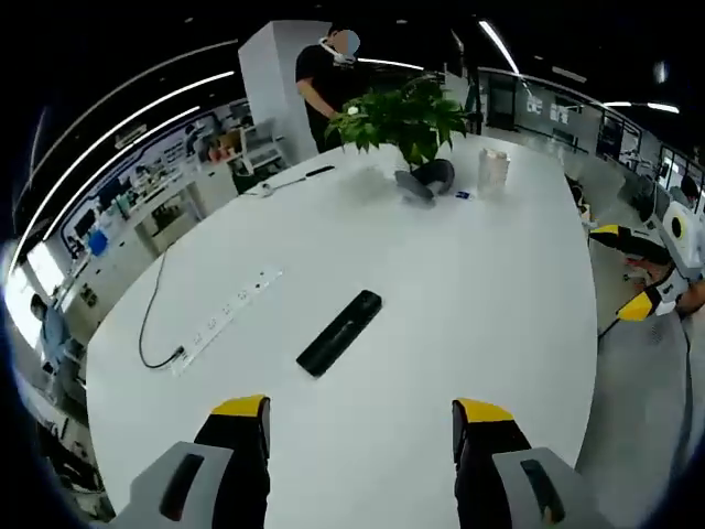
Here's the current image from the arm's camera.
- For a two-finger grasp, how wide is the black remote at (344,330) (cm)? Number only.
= 3.9
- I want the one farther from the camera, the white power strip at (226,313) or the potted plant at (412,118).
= potted plant
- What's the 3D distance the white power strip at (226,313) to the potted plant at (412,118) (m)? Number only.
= 0.594
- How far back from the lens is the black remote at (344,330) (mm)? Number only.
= 319
